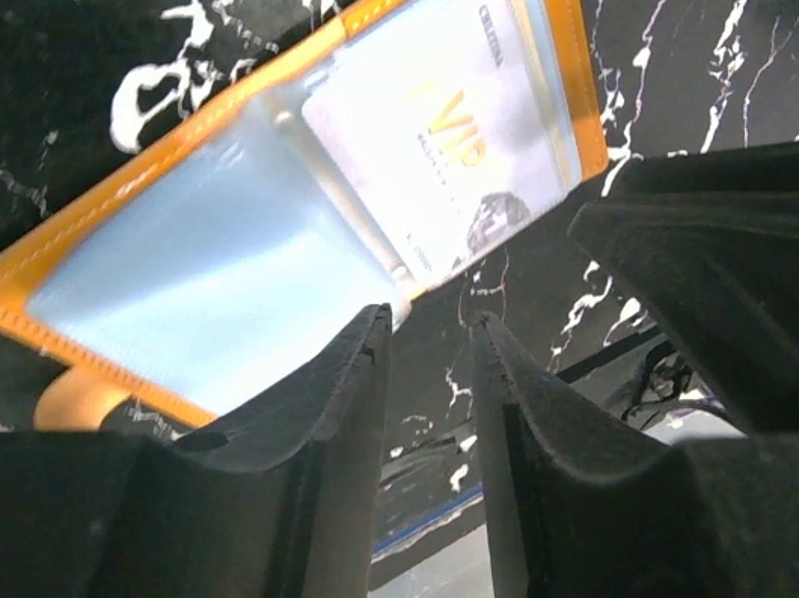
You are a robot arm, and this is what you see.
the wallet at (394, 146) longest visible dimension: 15.7 cm
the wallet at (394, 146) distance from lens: 16.4 cm
